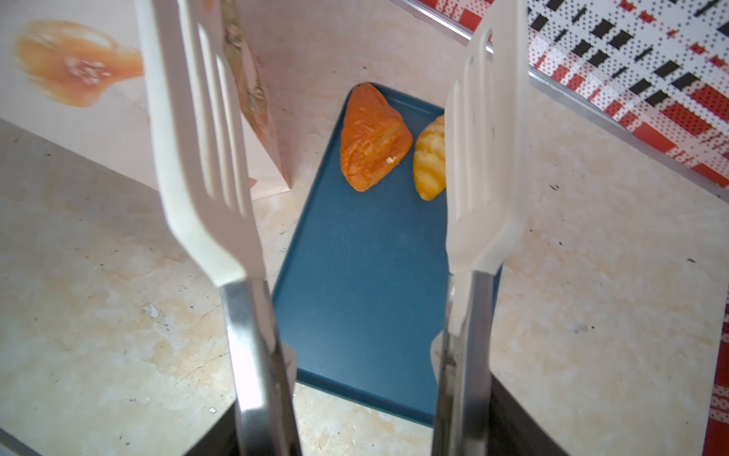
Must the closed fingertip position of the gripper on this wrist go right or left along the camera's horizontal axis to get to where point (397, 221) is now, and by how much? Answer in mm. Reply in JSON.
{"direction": "right", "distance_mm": 39}

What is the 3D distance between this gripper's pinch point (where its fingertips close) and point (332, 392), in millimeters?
233

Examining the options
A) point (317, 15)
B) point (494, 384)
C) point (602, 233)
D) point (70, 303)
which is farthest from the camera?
point (317, 15)

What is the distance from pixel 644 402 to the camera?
1.102ft

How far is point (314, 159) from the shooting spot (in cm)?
35.5

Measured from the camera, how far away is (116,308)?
0.963 ft

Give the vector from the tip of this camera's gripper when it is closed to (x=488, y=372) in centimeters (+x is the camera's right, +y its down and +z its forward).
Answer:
(3.2, -1.3, -2.7)

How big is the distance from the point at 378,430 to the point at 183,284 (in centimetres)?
28.1

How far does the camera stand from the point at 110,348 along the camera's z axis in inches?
11.23

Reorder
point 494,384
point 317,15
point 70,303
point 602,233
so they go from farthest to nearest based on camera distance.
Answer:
point 317,15 → point 602,233 → point 70,303 → point 494,384

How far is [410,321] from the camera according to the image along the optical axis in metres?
0.32

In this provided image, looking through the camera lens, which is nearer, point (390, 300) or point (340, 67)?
point (390, 300)

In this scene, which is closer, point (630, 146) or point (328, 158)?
point (328, 158)

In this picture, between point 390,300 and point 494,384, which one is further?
point 390,300

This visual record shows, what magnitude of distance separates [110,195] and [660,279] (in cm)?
76.1

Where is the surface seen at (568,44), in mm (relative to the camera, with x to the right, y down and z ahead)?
(324, -270, 415)

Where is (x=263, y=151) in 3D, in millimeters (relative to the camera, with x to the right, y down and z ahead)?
(-100, -63, 243)

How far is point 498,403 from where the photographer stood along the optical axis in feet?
0.21

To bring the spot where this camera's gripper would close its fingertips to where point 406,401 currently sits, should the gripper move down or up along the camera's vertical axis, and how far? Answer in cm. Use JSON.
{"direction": "down", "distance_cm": 14.8}

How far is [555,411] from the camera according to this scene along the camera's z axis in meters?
0.32

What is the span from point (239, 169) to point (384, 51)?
0.41 m

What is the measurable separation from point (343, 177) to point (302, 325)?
7.25 inches

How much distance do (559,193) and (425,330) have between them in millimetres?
281

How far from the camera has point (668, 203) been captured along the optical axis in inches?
15.93

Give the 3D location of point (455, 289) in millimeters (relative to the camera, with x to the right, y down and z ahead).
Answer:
(25, 18, 73)

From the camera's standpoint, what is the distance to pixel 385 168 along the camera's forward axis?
1.099 ft

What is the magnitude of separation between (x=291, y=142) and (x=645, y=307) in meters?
0.55
